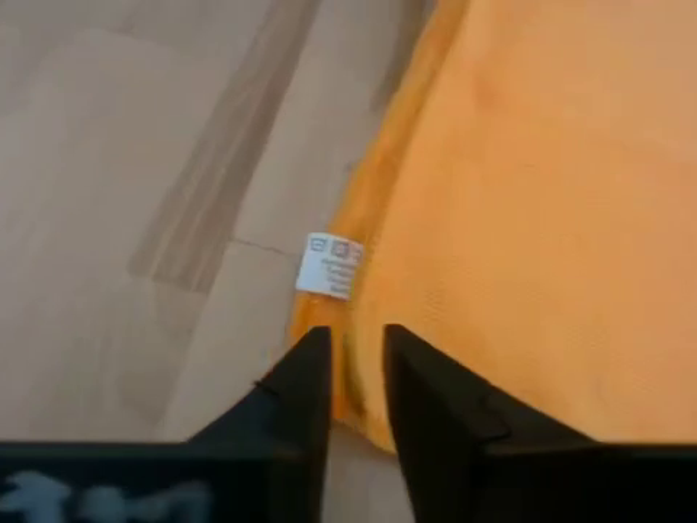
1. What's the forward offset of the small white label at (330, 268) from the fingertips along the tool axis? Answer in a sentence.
Moving straight along its axis, the tool tip reaches the level of the small white label at (330, 268) after 4.3 cm.
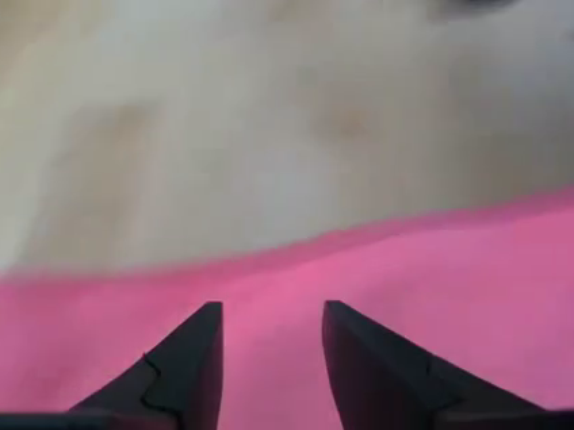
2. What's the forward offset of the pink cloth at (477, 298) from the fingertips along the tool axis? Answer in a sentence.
Moving straight along its axis, the tool tip reaches the level of the pink cloth at (477, 298) after 3.4 cm.
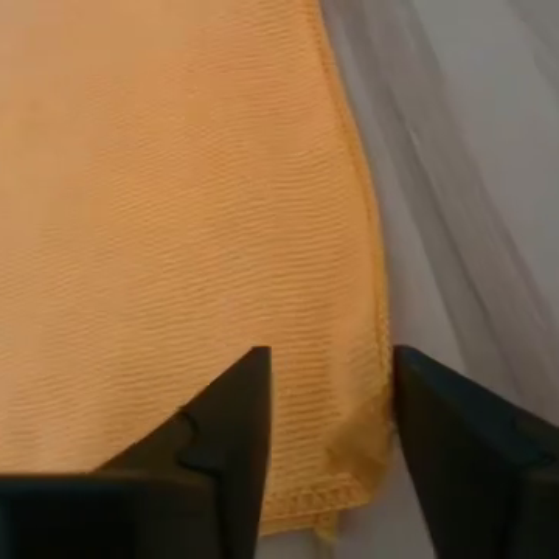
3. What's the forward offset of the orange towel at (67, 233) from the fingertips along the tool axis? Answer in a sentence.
Moving straight along its axis, the tool tip reaches the level of the orange towel at (67, 233) after 5.9 cm.
